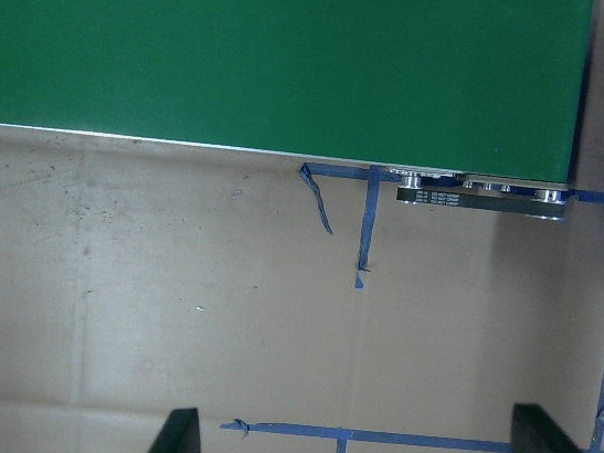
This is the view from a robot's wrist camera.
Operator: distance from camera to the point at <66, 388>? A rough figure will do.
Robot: roughly 47 cm
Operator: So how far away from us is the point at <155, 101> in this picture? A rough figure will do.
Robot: roughly 37 cm
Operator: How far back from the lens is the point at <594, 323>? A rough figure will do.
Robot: roughly 46 cm
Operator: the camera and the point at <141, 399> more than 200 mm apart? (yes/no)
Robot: yes
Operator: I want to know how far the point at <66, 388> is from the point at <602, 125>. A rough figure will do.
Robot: roughly 53 cm
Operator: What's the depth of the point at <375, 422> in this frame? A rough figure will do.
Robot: roughly 47 cm
